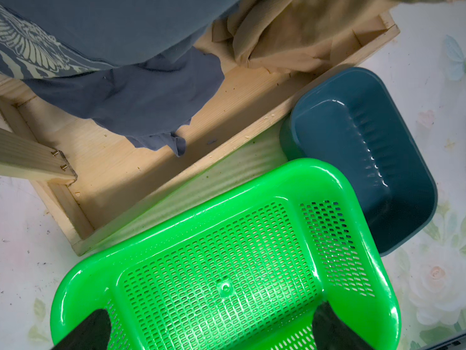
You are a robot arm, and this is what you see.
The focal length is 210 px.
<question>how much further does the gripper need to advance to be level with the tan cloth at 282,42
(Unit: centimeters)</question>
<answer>26.8 cm</answer>
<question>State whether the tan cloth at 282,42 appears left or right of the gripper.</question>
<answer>right</answer>
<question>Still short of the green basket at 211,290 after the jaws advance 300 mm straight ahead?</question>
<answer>no</answer>
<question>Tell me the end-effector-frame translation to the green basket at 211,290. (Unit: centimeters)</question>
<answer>0.3 cm to the right, 18.9 cm down and 16.6 cm forward</answer>
